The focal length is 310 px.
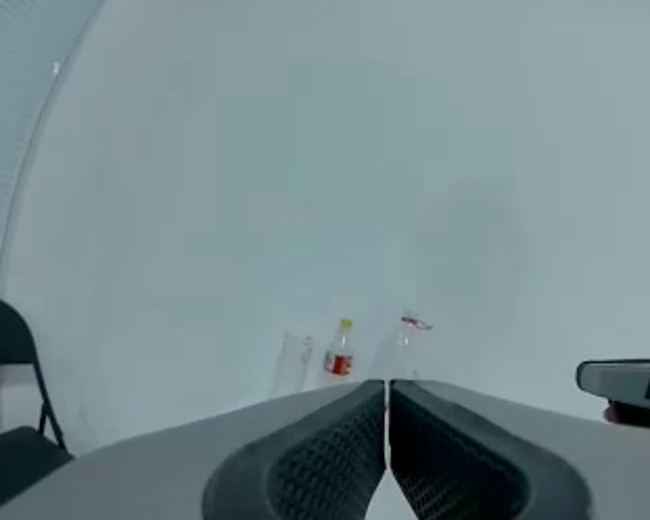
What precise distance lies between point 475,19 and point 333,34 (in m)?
0.458

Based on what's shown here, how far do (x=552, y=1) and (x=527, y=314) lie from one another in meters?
1.046

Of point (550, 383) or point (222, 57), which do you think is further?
point (222, 57)

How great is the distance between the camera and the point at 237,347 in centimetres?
83.1

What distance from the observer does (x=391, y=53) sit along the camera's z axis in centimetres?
79.8

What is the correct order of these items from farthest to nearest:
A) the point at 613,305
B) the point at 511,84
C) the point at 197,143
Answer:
the point at 197,143, the point at 511,84, the point at 613,305

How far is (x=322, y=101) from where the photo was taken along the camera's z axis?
83.6cm

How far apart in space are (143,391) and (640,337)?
1409 mm

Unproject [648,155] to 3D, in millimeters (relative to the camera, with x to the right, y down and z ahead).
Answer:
(913, -283, 579)

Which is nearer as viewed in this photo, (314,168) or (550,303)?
(550,303)

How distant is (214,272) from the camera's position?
2.841 feet

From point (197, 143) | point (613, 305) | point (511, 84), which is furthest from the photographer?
point (197, 143)

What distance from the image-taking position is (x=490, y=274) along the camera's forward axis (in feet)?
2.258

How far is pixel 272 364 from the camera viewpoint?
801mm

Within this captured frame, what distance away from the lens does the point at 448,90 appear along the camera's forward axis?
746 millimetres

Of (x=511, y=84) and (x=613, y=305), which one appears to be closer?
(x=613, y=305)

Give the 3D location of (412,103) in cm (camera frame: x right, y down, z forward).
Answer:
(23.1, -42.9, 76.9)

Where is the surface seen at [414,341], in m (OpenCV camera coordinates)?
(0.204, 0.193, 0.705)

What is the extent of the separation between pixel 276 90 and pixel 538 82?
779 mm

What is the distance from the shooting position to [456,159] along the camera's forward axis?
72.8 cm

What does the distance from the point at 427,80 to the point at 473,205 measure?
15.30 inches

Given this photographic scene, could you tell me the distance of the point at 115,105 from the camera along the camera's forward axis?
102.6cm

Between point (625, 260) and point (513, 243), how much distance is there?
1.079 ft
